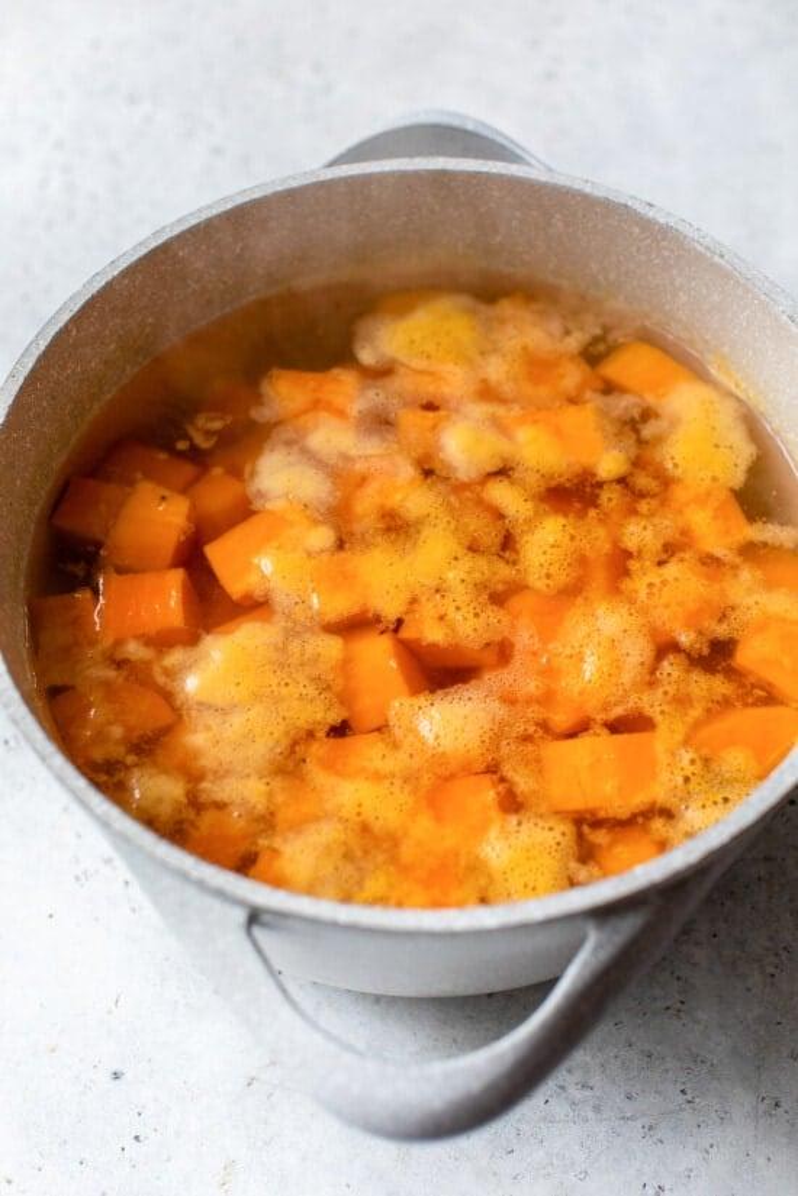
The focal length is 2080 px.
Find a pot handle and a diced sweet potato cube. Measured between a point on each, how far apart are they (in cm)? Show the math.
Pot handle: pixel (486, 1064), depth ≈ 53.3 cm
Diced sweet potato cube: pixel (109, 718), depth ≈ 65.8 cm
Difference in the image plane ≈ 14.0 cm
Depth difference = 65.8 − 53.3 = 12.5 cm
Total distance = √(difference in the image plane² + depth difference²) = √(14.0² + 12.5²) = 18.8 cm
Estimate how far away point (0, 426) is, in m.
0.63
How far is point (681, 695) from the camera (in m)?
0.66
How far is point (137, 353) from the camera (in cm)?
72.5
